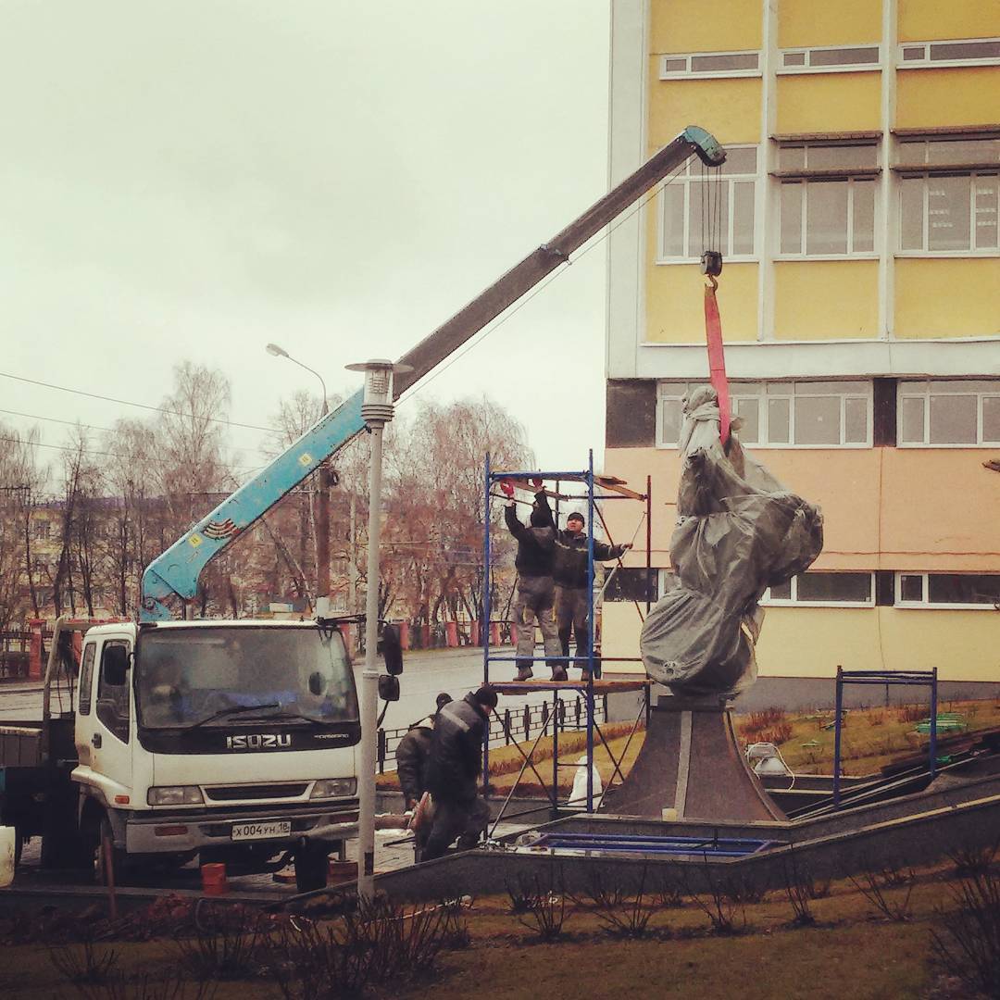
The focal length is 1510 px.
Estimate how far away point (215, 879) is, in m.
11.930
